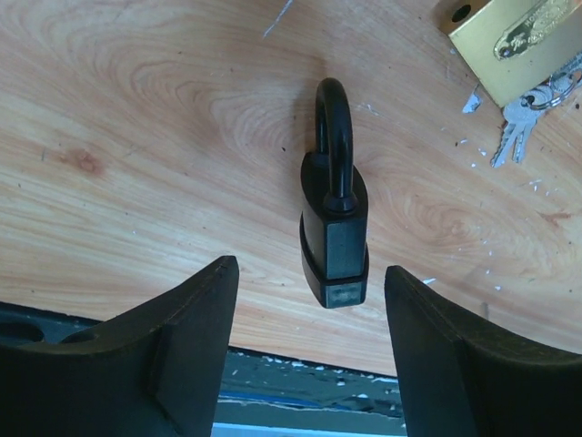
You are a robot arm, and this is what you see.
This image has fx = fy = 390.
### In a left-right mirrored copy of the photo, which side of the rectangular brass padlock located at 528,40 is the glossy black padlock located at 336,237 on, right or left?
right

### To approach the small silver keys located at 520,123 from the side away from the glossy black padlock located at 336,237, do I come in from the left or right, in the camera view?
right

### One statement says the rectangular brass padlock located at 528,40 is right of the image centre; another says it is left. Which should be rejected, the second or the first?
the second

